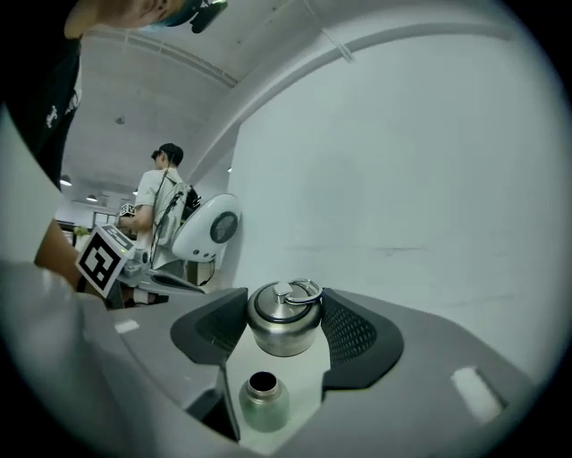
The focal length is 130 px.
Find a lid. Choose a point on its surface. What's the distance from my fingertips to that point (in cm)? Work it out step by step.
Where the fingertips would meet: pixel (277, 288), depth ~ 10.7 cm
Lid: pixel (281, 302), depth ~ 8.4 cm
Ahead = object depth - fingertip depth = 8.4 - 10.7 = -2.3 cm
Right of the fingertips ~ 0.4 cm
Down from the fingertips ~ 0.0 cm
Total distance = sqrt(ahead**2 + right**2 + down**2) = sqrt((-2.3)**2 + 0.4**2 + 0.0**2) = 2.3 cm
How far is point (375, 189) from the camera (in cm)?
33.7
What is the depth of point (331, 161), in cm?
43.9
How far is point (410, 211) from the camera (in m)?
0.27
